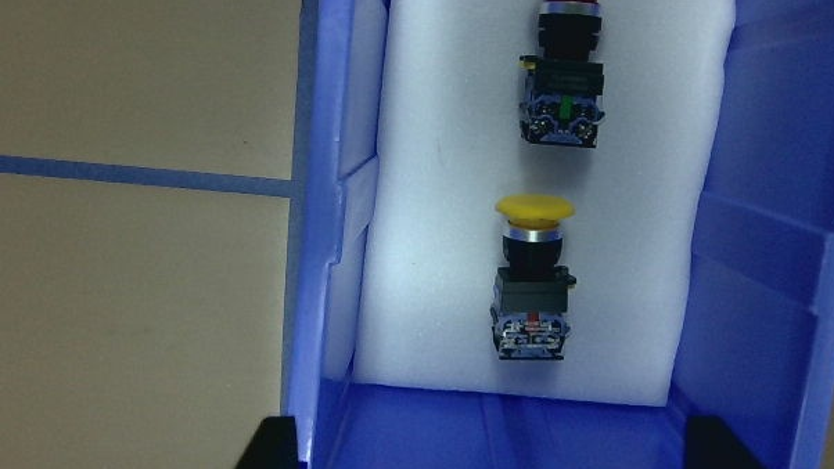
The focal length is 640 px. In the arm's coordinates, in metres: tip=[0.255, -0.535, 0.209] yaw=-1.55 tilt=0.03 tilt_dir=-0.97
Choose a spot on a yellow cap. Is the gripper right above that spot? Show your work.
Yellow cap: pixel (528, 210)
Spot straight below the gripper: (465, 275)
Offset right in the image ≈ 0.029 m
Offset up in the image ≈ 0.037 m
Image right, in the arm's axes = (cos(yaw), sin(yaw)) = (cos(-1.55), sin(-1.55)) = (0.021, -1.000)
Image up, in the arm's axes = (-sin(yaw), cos(yaw)) = (1.000, 0.021)
Move = offset right * image right + offset up * image up = 0.029 * (0.021, -1.000) + 0.037 * (1.000, 0.021) = (0.038, -0.028) m
New position = tip + move = (0.255, -0.535) + (0.038, -0.028) = (0.293, -0.563) m
Distance to move = sqrt(0.038^2 + (-0.028)^2) = 0.047 m
Lined up (within 0.02 m)? 0.047 >= 0.02, so no
